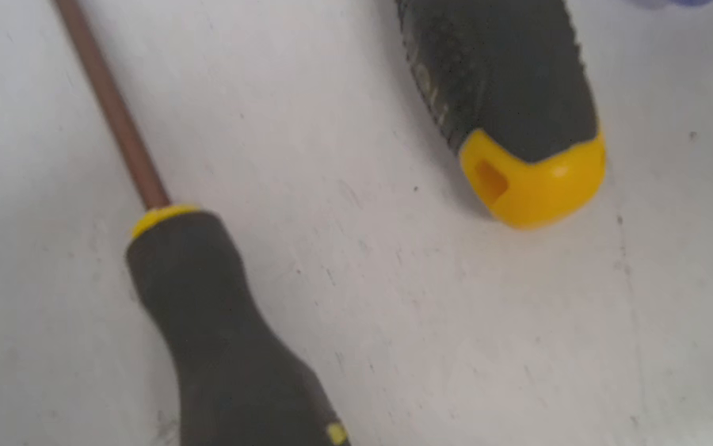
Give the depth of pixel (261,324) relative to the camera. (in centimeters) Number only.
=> 9.0
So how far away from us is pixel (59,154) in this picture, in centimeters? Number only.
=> 10.9
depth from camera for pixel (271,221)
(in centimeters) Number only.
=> 10.8
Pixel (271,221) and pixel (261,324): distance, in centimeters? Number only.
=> 2.5
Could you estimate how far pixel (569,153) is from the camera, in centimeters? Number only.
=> 9.3
